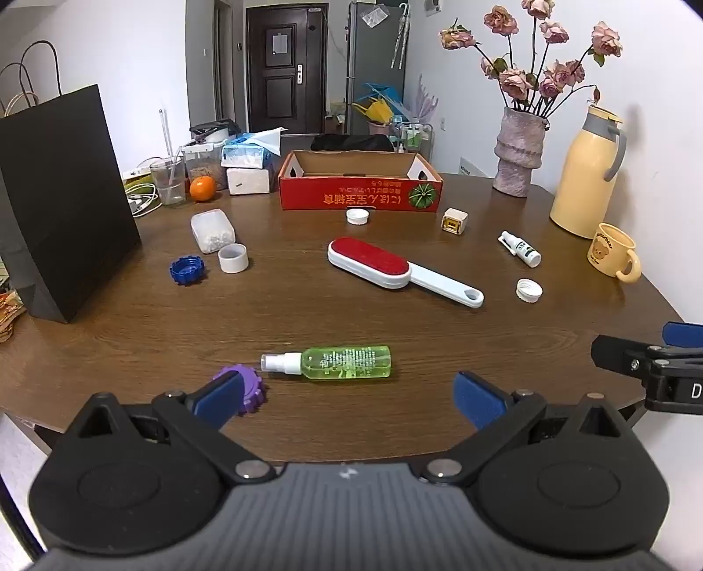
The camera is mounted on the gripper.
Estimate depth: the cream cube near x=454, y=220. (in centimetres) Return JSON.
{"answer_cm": 57.8}

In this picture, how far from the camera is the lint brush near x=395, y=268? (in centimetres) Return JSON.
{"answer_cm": 44.5}

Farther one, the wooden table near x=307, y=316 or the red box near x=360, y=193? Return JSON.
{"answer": "red box"}

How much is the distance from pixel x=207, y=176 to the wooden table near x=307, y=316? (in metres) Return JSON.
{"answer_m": 0.493}

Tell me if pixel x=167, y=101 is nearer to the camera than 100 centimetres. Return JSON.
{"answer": false}

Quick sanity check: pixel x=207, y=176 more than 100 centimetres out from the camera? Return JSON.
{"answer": false}

